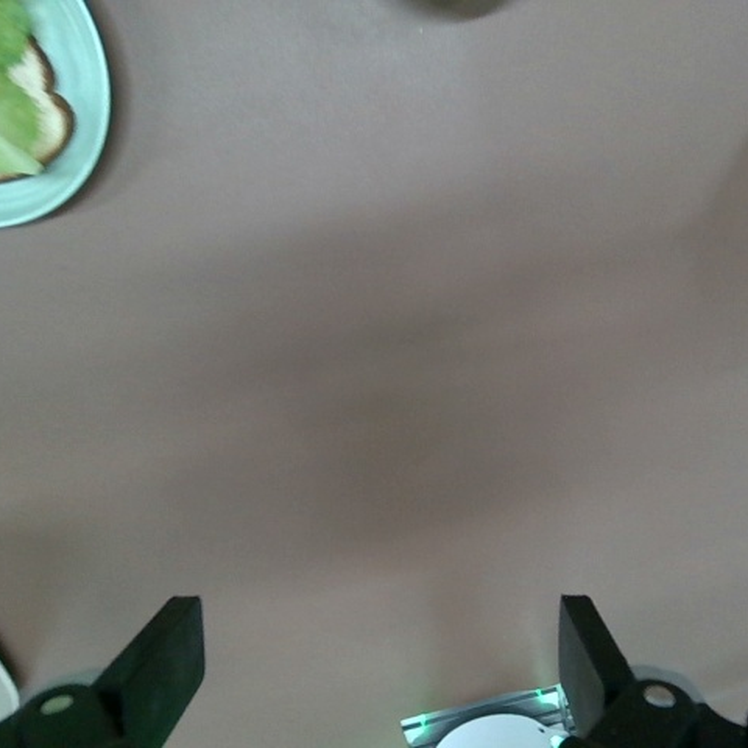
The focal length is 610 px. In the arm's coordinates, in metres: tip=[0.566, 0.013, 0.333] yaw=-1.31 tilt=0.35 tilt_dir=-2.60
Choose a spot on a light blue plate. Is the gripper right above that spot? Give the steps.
Light blue plate: pixel (64, 30)
Spot straight below the gripper: (359, 282)
Gap right in the image ≈ -0.176 m
Gap up in the image ≈ 0.175 m
Image right, in the arm's axes = (cos(yaw), sin(yaw)) = (cos(-1.31), sin(-1.31)) = (0.258, -0.966)
Image up, in the arm's axes = (-sin(yaw), cos(yaw)) = (0.966, 0.258)
Move = gap right × image right + gap up × image up = -0.176 × (0.258, -0.966) + 0.175 × (0.966, 0.258) = (0.124, 0.215) m
New position = tip + move = (0.566, 0.013) + (0.124, 0.215) = (0.690, 0.228) m
Length of the move = √(0.124² + 0.215²) = 0.248 m
Lined up (within 0.02 m)? 0.248 ≥ 0.02, so no
